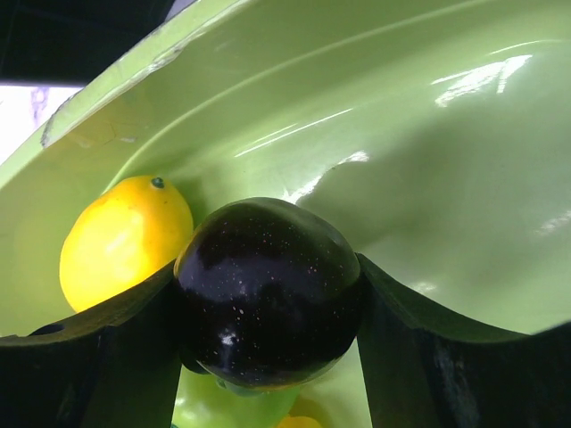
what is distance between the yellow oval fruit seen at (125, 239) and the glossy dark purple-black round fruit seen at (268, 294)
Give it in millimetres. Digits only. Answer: 106
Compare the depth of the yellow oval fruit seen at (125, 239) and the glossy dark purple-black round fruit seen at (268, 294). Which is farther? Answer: yellow oval fruit
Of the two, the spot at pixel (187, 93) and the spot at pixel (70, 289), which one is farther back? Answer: spot at pixel (70, 289)
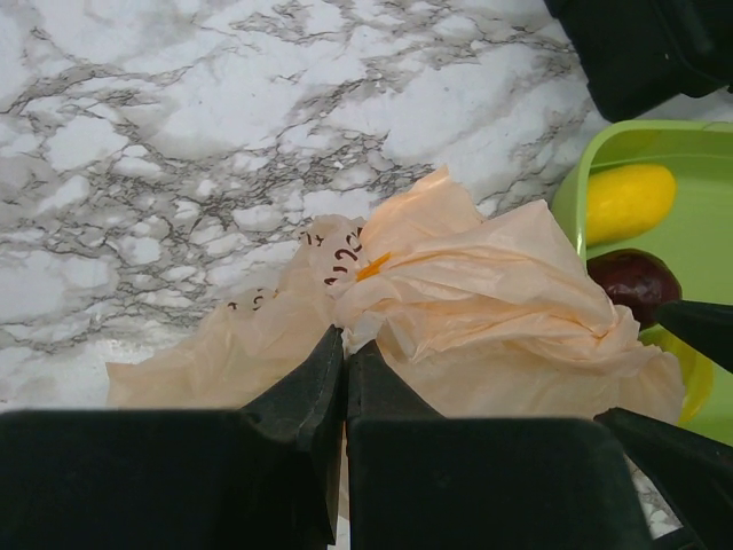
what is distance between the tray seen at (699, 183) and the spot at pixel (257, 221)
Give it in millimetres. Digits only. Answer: 439
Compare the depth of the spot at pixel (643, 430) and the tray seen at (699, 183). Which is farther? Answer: tray seen at (699, 183)
